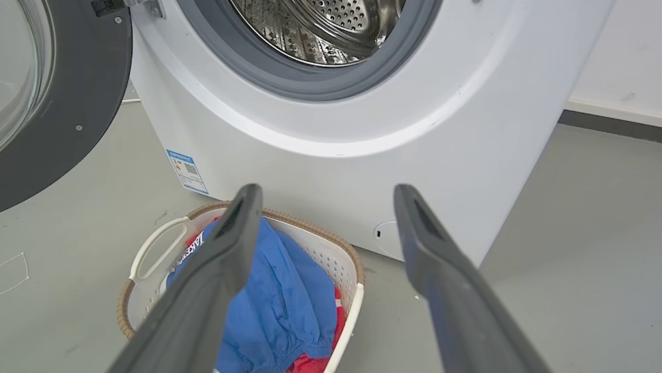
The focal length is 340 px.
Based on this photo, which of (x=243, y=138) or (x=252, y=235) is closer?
(x=252, y=235)

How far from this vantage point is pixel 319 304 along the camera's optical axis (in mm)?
486

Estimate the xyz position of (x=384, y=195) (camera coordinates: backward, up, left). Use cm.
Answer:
(-50.1, -1.2, -7.8)

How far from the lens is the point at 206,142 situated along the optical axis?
1.918ft

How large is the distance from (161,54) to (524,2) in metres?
0.470

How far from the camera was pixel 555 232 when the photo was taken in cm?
68.3

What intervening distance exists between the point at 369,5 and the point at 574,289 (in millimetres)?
673

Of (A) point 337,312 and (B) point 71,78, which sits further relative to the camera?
(A) point 337,312

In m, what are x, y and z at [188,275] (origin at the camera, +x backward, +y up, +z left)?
(-0.077, -0.020, 0.033)

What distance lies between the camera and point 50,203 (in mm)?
777

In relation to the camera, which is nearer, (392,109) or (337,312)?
(392,109)

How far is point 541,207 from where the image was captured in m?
0.732

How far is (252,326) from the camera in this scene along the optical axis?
1.500 ft

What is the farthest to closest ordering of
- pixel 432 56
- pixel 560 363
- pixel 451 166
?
pixel 560 363, pixel 451 166, pixel 432 56

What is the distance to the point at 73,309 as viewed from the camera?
0.587 meters

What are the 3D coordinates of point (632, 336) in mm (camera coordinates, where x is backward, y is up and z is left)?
(-538, -242, -484)

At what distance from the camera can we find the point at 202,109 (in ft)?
1.725

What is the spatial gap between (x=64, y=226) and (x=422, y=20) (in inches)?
32.86

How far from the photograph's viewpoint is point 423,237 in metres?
0.090

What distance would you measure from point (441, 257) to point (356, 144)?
15.44 inches

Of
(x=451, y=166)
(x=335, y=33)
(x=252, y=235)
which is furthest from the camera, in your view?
(x=335, y=33)

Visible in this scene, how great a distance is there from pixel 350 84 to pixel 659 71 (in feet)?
2.674

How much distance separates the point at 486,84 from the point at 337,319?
1.251 feet
